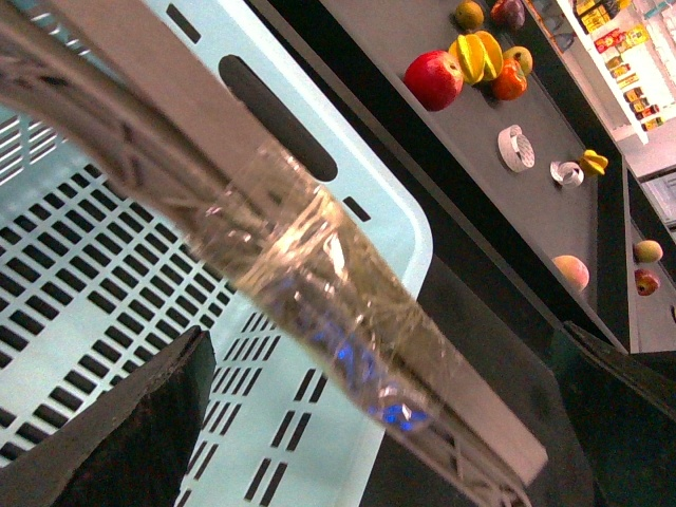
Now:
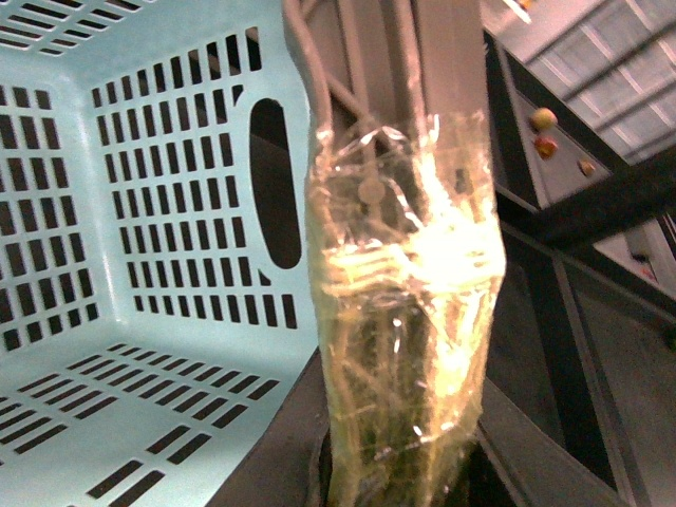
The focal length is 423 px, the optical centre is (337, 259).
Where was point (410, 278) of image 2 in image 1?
moved
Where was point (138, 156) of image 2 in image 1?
hidden
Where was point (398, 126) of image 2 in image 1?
moved
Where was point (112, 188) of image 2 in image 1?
hidden
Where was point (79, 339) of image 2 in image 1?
hidden
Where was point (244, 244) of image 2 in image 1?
hidden
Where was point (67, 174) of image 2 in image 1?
hidden
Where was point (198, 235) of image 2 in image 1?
hidden
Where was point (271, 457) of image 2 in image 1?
on the gripper
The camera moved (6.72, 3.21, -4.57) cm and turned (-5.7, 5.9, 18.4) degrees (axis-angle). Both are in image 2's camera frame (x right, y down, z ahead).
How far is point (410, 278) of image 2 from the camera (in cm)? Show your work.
In image 1: it moved, so can't triangulate
Depth ≈ 6.7 cm
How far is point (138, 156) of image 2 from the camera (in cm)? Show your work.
In image 1: hidden, so can't triangulate
Depth ≈ 31.2 cm
